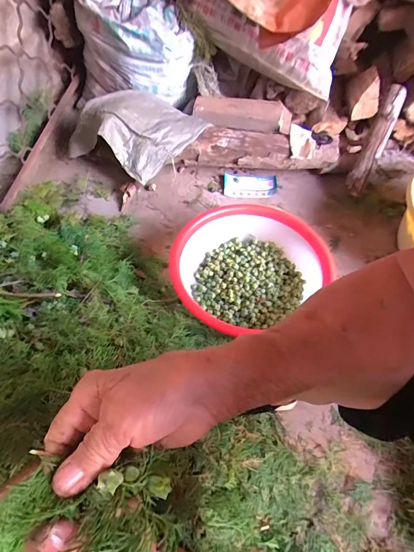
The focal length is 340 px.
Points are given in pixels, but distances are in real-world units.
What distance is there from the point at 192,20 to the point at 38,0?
492mm

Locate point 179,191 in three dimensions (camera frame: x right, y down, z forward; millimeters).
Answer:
(-84, -256, 1040)

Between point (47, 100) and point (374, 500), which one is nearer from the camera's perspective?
point (374, 500)

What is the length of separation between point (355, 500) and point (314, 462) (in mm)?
89

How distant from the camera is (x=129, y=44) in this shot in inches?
35.32

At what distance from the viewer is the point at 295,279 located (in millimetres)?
846

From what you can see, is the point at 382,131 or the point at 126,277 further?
the point at 382,131

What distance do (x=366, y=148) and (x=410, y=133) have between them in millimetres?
144

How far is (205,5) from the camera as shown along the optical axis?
2.936 feet

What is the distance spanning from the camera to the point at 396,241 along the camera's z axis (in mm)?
973

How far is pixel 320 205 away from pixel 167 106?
21.73 inches

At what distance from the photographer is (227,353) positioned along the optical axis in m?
0.223

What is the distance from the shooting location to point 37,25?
3.345 ft

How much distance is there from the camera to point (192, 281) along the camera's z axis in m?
0.856

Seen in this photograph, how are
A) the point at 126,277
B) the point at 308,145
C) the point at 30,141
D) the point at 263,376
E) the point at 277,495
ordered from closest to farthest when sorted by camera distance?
the point at 263,376 → the point at 277,495 → the point at 126,277 → the point at 308,145 → the point at 30,141

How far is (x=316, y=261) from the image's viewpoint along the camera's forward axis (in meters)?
0.817

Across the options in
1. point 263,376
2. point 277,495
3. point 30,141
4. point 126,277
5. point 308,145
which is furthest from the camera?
point 30,141

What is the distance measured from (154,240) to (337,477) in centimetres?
69.1

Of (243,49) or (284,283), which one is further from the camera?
(243,49)

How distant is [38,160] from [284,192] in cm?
76.5

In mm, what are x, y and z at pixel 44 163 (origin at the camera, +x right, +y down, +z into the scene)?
(-507, -352, 1067)

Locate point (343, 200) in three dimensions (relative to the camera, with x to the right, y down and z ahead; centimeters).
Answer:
(41.1, -22.7, 103.1)

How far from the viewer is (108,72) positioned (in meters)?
1.021
